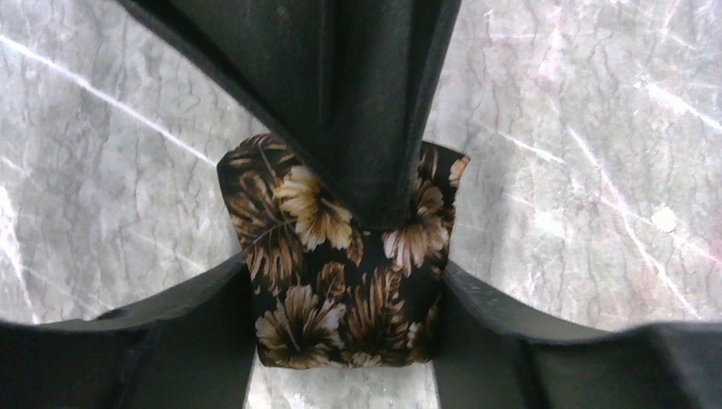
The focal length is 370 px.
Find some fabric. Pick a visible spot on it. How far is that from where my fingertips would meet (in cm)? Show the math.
Where the fingertips would meet: pixel (345, 250), depth ≈ 14.9 cm
Fabric: pixel (346, 280), depth ≈ 10.2 cm
Ahead = object depth - fingertip depth = 10.2 - 14.9 = -4.7 cm
Right of the fingertips ≈ 0.2 cm
Down from the fingertips ≈ 0.3 cm
Distance = √(ahead² + right² + down²) = √((-4.7)² + 0.2² + 0.3²) = 4.7 cm
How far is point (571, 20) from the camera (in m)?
0.160
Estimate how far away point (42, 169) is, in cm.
15.7
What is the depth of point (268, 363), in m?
0.108
